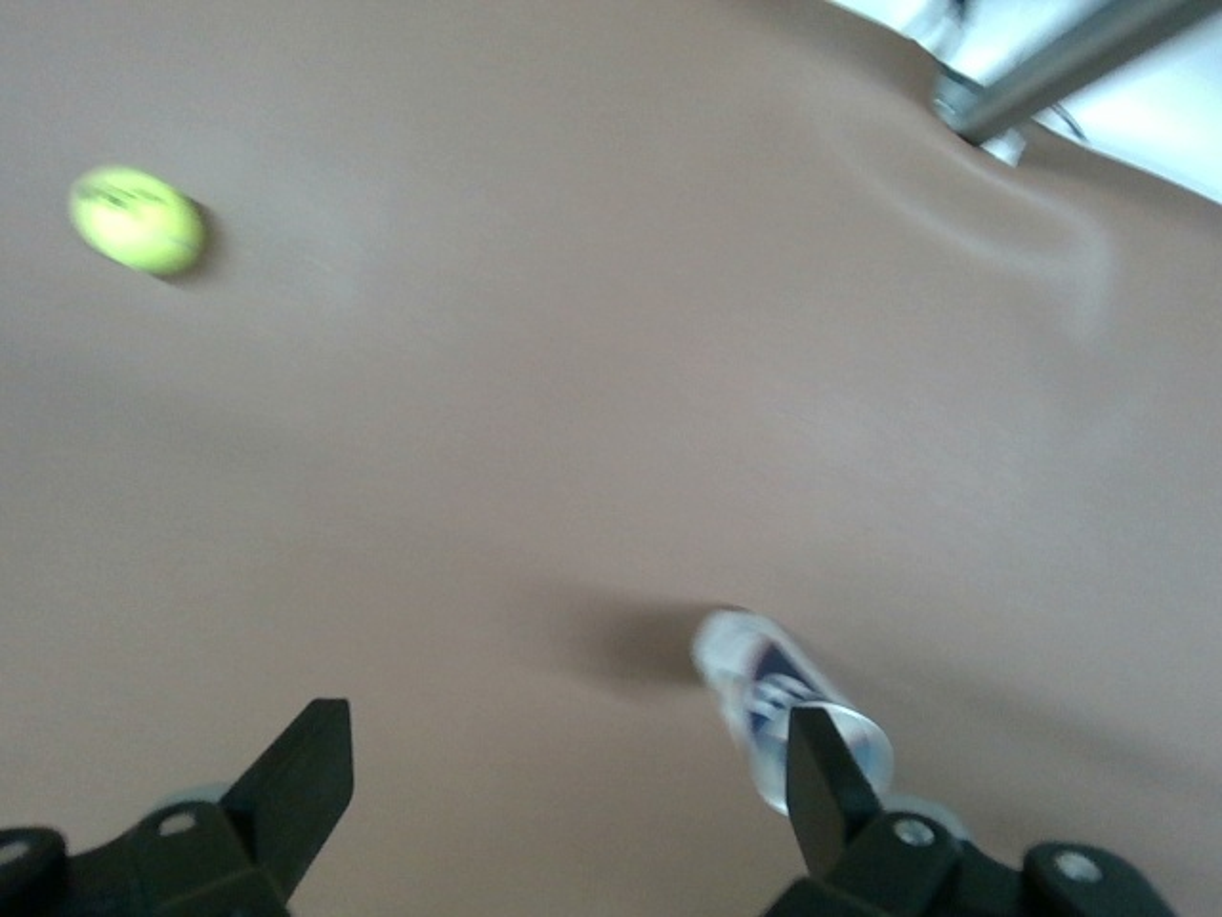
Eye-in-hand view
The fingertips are 461 mm off the table.
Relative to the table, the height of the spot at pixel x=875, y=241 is 0 mm.
